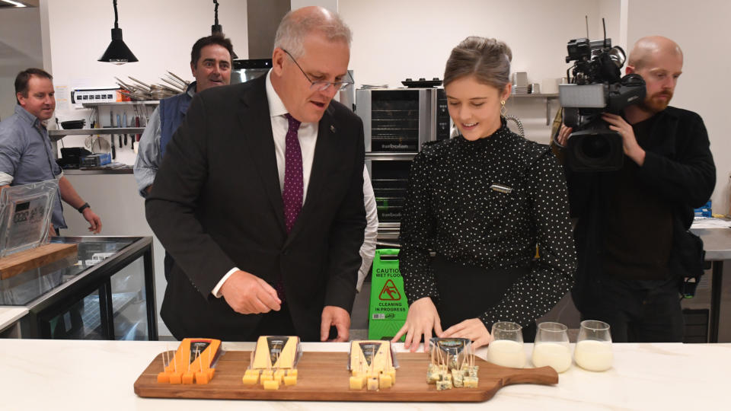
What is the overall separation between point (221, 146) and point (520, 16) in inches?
233

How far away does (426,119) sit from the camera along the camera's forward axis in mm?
4137

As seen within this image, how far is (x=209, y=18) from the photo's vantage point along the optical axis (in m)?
7.39

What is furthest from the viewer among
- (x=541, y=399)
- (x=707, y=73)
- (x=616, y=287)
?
(x=707, y=73)

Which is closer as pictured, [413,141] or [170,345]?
[170,345]

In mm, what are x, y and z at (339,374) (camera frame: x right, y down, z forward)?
(-54, 358, 1211)

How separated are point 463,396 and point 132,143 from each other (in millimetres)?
7577

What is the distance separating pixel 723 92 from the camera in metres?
3.64

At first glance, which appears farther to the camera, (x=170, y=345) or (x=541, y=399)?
(x=170, y=345)

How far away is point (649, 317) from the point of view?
194 centimetres

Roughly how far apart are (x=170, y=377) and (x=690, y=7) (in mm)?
3752

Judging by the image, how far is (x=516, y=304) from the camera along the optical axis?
4.62ft

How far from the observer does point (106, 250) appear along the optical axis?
8.38ft

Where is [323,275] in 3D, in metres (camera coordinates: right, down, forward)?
(-0.12, 0.21, 1.68)

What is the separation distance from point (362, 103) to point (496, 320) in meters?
2.96

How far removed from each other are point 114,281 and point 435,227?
1840 mm

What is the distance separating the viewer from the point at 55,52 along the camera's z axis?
7.58 metres

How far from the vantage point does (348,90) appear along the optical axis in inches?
147

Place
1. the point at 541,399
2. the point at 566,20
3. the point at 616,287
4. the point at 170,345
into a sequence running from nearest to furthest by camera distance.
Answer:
the point at 541,399, the point at 170,345, the point at 616,287, the point at 566,20

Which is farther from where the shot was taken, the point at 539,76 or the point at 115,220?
the point at 539,76

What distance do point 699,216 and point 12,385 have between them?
384 centimetres

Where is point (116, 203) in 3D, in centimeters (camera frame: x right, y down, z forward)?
(-184, -1, 423)

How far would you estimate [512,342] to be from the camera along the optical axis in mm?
1240
